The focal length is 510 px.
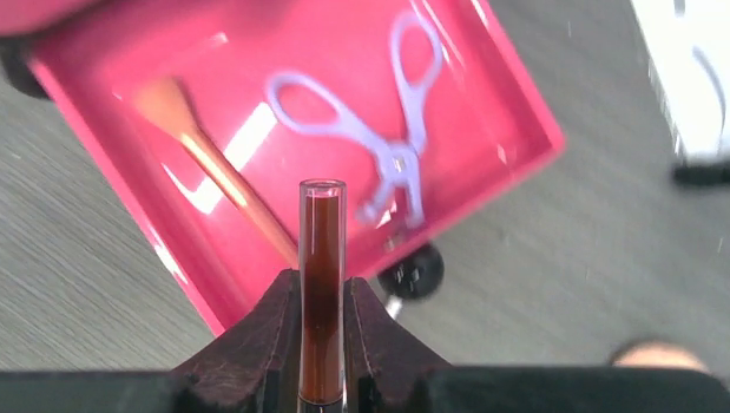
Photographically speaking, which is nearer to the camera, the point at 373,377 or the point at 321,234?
the point at 373,377

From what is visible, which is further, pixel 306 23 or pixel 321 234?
pixel 306 23

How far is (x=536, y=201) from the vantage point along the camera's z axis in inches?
11.96

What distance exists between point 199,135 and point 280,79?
4.4 cm

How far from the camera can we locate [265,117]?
0.24m

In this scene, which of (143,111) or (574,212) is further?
(574,212)

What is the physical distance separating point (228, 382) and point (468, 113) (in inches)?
8.05

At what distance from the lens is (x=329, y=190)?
13.8 centimetres

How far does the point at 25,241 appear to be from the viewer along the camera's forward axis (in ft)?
0.95

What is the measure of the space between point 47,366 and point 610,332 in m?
0.33

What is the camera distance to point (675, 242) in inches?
11.98

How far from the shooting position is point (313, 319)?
12.9cm

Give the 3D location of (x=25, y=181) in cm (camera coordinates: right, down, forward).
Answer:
(-20.5, -1.5, 29.3)

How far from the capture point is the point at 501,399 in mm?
33

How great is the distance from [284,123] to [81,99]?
0.284ft

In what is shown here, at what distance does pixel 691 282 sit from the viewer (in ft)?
0.99

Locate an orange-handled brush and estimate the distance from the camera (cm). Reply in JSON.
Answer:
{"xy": [217, 162], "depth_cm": 22.9}

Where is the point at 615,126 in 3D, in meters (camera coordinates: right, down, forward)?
(0.147, -0.047, 0.311)
